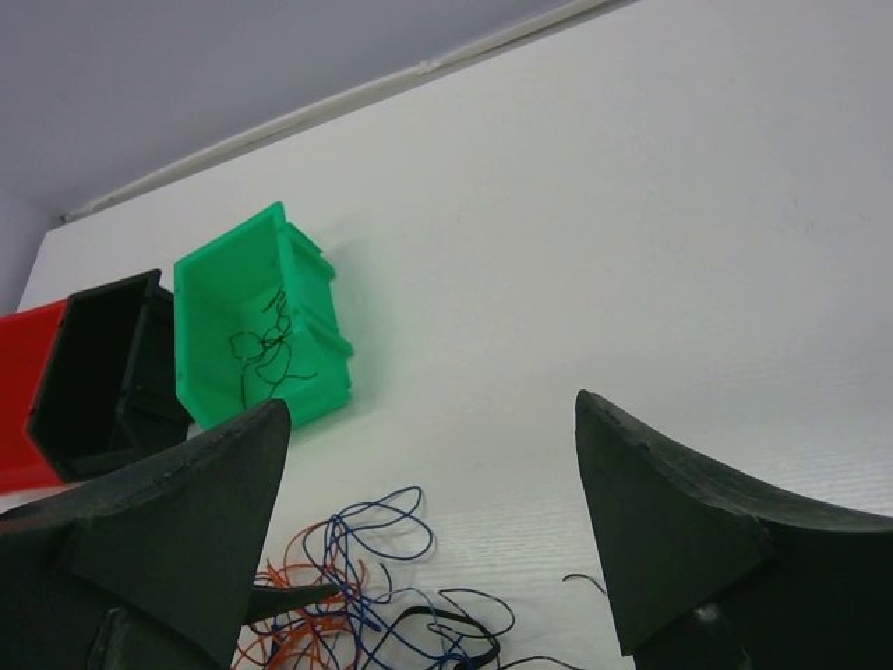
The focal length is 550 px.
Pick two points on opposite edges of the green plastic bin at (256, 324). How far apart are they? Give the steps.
Real span ≈ 13.3 cm
Edges: (174, 318), (335, 314)
Span in pixels = √((335 - 174)² + (318 - 314)²) = 161 px
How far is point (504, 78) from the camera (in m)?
0.54
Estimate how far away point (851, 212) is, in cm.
35.3
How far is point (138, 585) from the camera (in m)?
0.08
